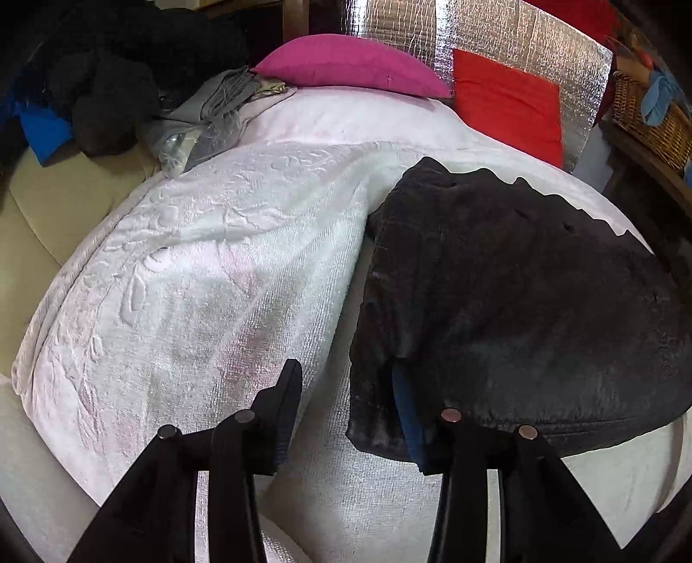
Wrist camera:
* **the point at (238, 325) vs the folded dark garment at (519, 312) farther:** The point at (238, 325)
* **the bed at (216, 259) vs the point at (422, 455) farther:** The bed at (216, 259)
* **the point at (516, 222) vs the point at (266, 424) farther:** The point at (516, 222)
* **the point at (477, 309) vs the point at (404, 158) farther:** The point at (404, 158)
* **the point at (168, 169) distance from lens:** 36 cm
